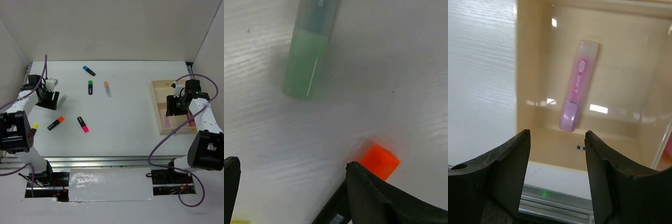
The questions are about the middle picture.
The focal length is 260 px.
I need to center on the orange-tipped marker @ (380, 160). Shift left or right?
Right.

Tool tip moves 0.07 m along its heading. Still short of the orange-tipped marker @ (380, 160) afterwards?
No.

